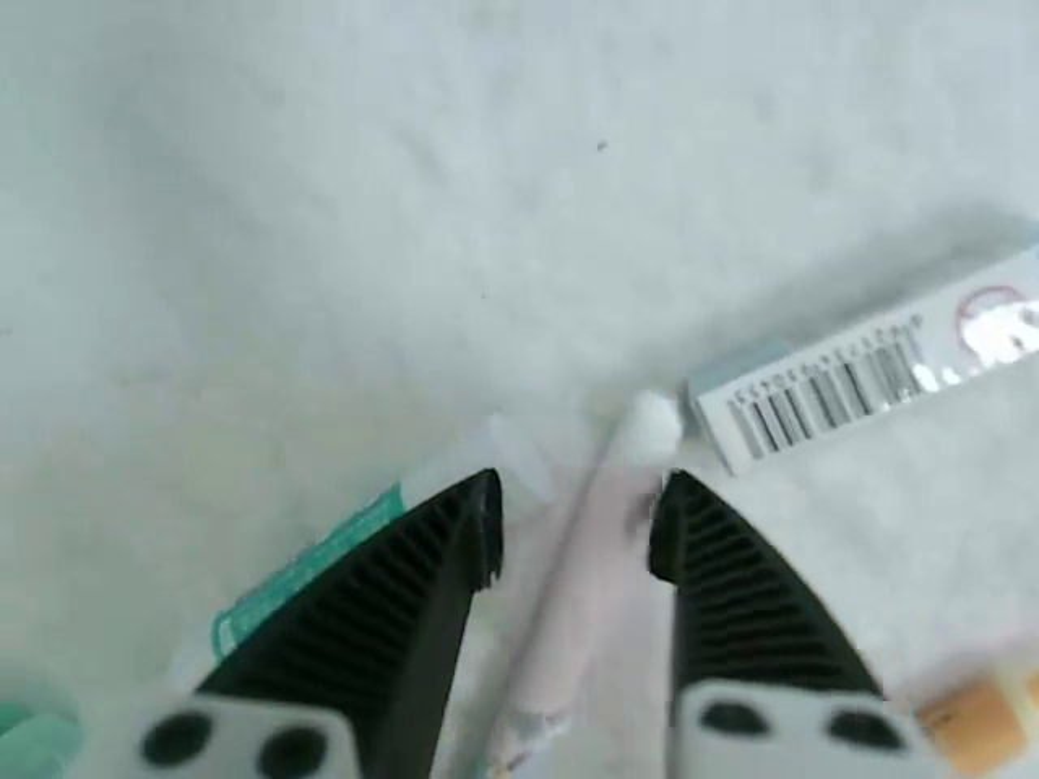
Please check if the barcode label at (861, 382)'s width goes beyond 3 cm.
nope
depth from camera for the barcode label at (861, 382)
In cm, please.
~12.7 cm
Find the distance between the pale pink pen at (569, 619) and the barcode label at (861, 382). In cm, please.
~7.3 cm
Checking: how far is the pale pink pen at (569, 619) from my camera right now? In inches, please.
~5.9 in
